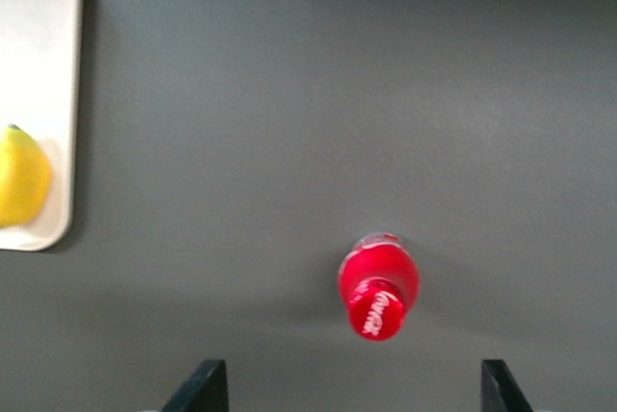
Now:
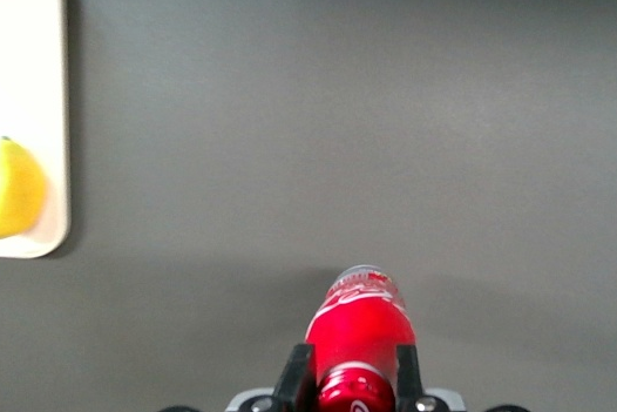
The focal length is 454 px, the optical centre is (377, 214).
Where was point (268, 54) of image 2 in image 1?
[280, 51]
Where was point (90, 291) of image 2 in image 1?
[88, 288]
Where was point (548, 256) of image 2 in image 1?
[560, 258]
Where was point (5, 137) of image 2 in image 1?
[12, 125]
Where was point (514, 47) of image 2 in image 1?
[524, 48]
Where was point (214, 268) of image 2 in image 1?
[217, 265]
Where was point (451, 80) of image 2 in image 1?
[461, 79]
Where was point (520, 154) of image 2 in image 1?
[531, 154]
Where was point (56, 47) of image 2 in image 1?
[70, 41]
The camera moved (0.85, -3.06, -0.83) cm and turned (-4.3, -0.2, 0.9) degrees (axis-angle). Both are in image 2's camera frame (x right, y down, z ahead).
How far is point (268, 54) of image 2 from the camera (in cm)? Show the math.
Same point in image 1: (280, 51)
Lens distortion: small
Without the rotation = (280, 51) rotated by (4.3, 0.2, -0.9) degrees = (276, 13)
Parallax in y = 13 - 54 = -41 px
Pixels from centre = 13 - 214 = -201 px
Depth = (focal length * move down - pixels from centre * move ahead) / parallax = (454 * (-3.06) - (-201) * (-0.83)) / (-41) = (-1389.24 - 166.83) / (-41) = -1556.07 / (-41) = 38.0 cm
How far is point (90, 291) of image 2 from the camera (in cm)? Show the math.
Same point in image 1: (88, 288)
Lens distortion: small
Without the rotation = (88, 288) rotated by (4.3, 0.2, -0.9) degrees = (94, 258)
Parallax in y = 258 - 291 = -33 px
Pixels from centre = 258 - 214 = 44 px
Depth = (focal length * move down - pixels from centre * move ahead) / parallax = (454 * (-3.06) - 44 * (-0.83)) / (-33) = (-1389.24 - (-36.52)) / (-33) = -1352.72 / (-33) = 41.0 cm
